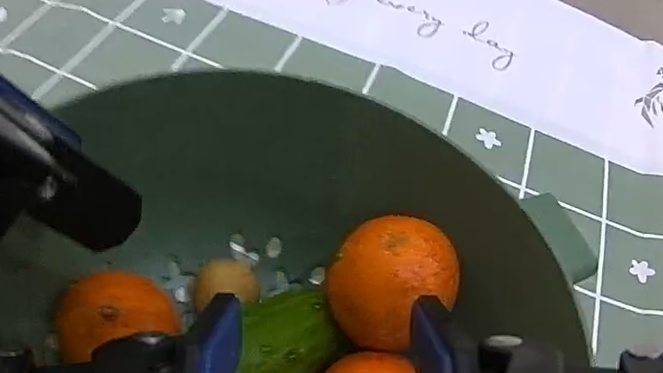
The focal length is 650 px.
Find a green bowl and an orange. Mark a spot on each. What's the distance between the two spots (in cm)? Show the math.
Green bowl: pixel (272, 167), depth ~ 23.8 cm
Orange: pixel (392, 261), depth ~ 20.0 cm
Difference in the image plane ~ 4.9 cm
Depth difference = 23.8 - 20.0 = 3.8 cm
Distance = sqrt(difference in the image plane**2 + depth difference**2) = sqrt(4.9**2 + 3.8**2) = 6.2 cm
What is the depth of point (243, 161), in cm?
23.7
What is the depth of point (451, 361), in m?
0.104
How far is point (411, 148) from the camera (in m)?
0.221
